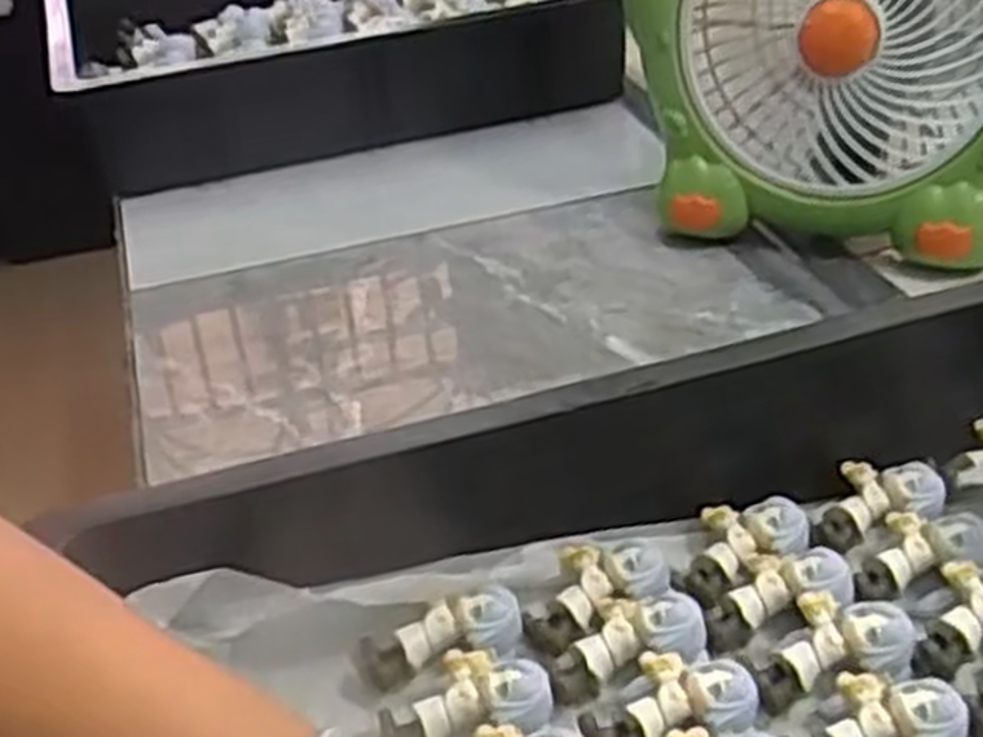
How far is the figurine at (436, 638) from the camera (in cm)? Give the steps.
Endpoints: (357, 666), (521, 609)
Actual size: about 6.6 cm
Apparent size = sqrt((521 - 357)^2 + (666 - 609)^2) = 174 px
Focal length: about 1180 px
Depth = focal length * actual size / apparent size = 1180 * 6.6 / 174 = 44.8 cm
